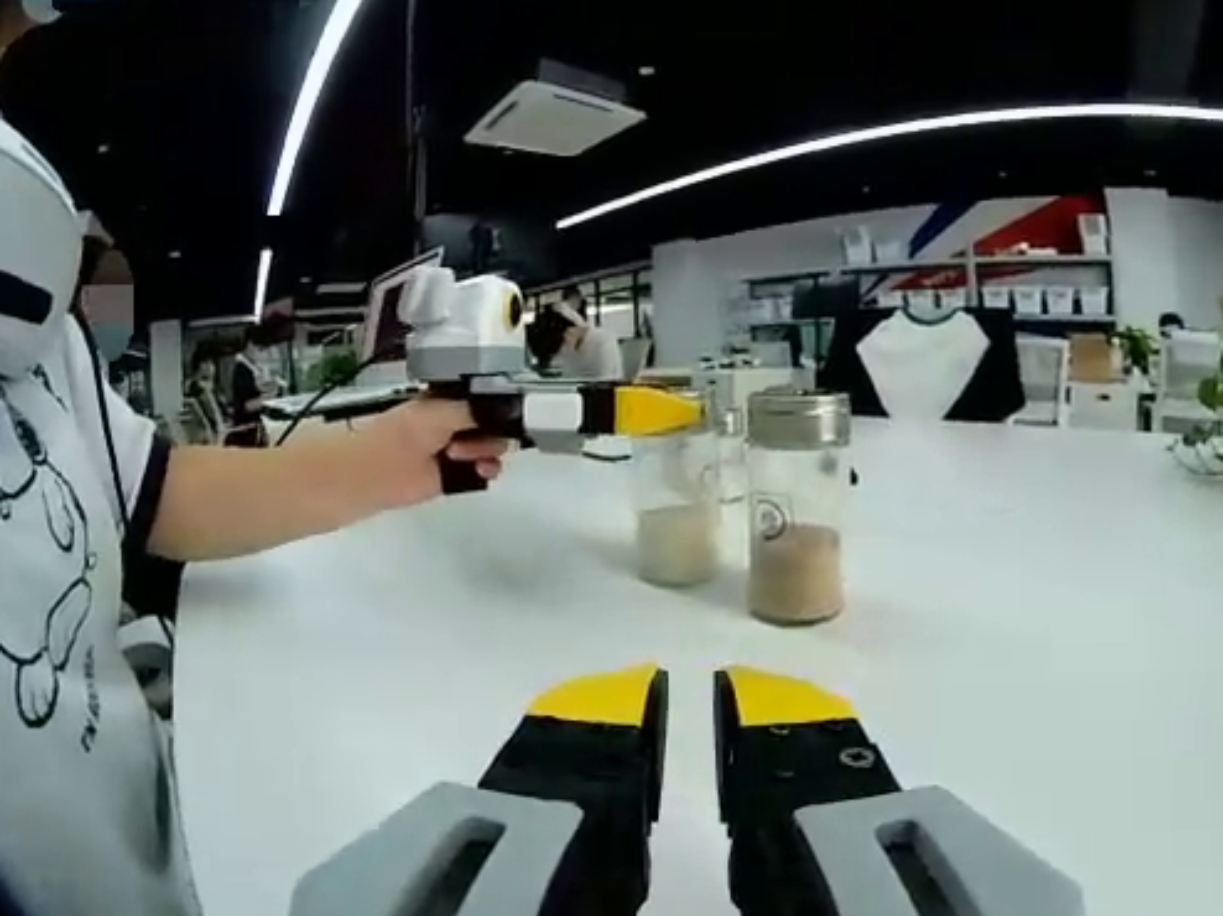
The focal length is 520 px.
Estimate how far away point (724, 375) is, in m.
3.66
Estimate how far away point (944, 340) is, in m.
1.08
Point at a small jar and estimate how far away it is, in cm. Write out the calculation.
Pixel: (798, 432)
Edge pixels: (751, 507), (842, 507)
Span in the image = 842 − 751 = 91 px
Real span ≈ 4.8 cm
Distance = focal length × real span / span in the image = 520 × 4.8 / 91 = 27.4 cm
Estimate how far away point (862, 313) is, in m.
1.22
